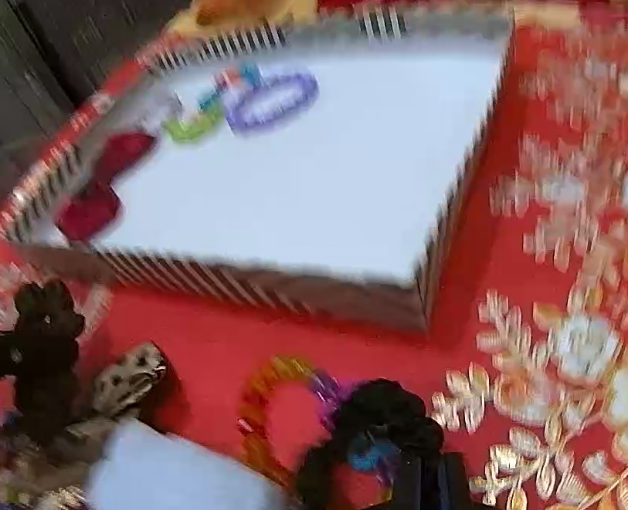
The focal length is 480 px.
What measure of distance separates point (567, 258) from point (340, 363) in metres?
0.107

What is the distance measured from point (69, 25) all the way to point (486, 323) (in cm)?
126.1

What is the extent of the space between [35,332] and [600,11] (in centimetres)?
45.7

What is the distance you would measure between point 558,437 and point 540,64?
0.258 m

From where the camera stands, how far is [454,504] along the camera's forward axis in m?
0.084

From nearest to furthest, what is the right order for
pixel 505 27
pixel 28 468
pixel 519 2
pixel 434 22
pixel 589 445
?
pixel 589 445, pixel 28 468, pixel 505 27, pixel 434 22, pixel 519 2

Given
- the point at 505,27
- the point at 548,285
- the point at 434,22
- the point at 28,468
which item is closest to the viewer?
the point at 548,285

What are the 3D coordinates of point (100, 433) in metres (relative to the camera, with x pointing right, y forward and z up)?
(-0.091, 0.173, -0.067)

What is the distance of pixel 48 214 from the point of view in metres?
0.355

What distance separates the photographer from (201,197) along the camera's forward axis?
11.69 inches

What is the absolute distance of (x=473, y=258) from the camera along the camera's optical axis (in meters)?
0.200

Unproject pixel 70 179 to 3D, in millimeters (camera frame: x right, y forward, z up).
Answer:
(-212, 371, 73)

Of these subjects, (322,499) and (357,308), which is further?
(357,308)

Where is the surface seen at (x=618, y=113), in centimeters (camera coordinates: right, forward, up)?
(17.2, 23.4, 9.4)

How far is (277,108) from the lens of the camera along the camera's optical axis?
0.335 m

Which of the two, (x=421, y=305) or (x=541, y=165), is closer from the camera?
(x=421, y=305)

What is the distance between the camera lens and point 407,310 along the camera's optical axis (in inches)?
6.77

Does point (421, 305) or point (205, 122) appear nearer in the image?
point (421, 305)

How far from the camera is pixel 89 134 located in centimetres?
38.4

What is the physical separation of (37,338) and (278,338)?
11.8 cm

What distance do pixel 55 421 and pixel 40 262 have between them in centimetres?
17.2

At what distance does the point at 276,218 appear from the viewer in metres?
0.258

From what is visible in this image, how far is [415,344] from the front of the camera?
0.183 m
